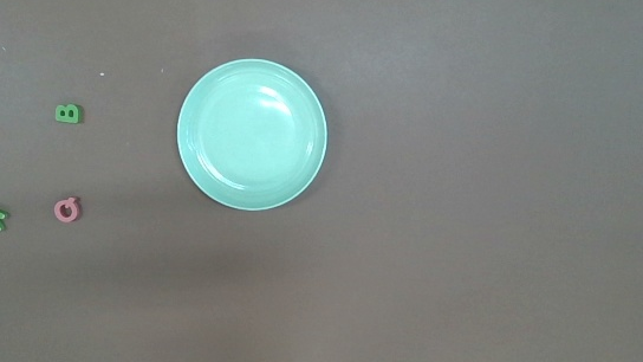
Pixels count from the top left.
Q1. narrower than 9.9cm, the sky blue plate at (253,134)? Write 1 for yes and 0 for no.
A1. 0

